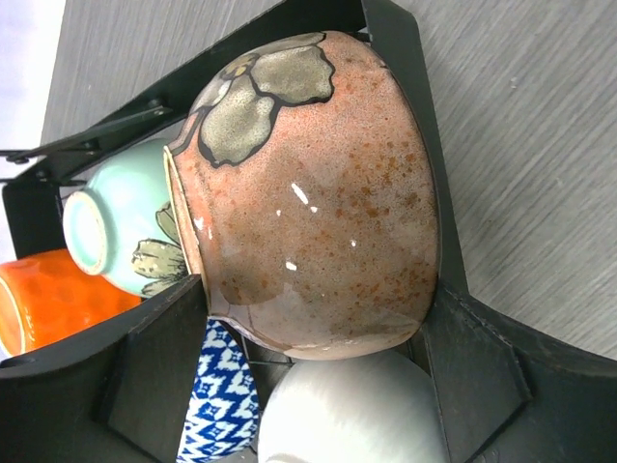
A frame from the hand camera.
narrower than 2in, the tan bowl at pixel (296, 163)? Nope
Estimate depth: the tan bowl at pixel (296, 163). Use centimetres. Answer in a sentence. The tan bowl at pixel (296, 163) sits 11.5cm from the camera.
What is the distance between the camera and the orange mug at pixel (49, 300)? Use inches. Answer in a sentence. The orange mug at pixel (49, 300) has a depth from the camera of 12.3in.
